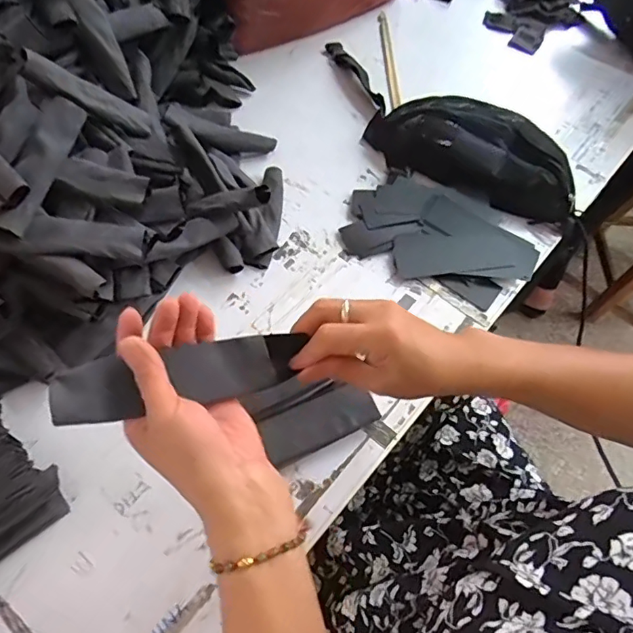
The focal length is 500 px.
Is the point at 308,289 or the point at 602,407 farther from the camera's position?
the point at 308,289

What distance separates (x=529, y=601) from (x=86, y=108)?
0.606 meters

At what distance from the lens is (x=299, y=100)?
0.778 meters

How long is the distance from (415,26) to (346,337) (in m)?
0.789

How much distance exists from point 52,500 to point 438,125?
0.622 m

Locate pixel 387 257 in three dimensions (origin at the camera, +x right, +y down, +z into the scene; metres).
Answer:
(0.090, -0.075, 0.637)

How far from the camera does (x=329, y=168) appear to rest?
0.709m

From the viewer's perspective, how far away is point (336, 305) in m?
0.362

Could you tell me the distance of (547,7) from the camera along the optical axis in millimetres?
902

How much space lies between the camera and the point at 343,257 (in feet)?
2.112

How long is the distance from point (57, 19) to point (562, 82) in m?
0.793

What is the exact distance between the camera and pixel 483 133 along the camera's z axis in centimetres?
66.4

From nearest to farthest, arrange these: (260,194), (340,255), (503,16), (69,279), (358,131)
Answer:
(69,279)
(260,194)
(340,255)
(358,131)
(503,16)

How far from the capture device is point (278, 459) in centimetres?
48.8

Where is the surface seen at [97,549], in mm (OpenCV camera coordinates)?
(-204, 217, 467)

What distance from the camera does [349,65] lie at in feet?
2.623

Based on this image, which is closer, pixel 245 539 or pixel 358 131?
pixel 245 539

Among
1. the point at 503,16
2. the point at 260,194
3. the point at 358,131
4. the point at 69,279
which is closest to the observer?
the point at 69,279

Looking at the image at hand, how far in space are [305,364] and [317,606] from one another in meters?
0.159

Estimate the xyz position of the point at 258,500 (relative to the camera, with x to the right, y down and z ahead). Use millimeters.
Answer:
(-37, 118, 322)

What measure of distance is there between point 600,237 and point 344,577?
140.5 centimetres

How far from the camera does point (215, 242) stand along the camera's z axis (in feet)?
1.976

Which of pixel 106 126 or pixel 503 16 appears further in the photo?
pixel 503 16
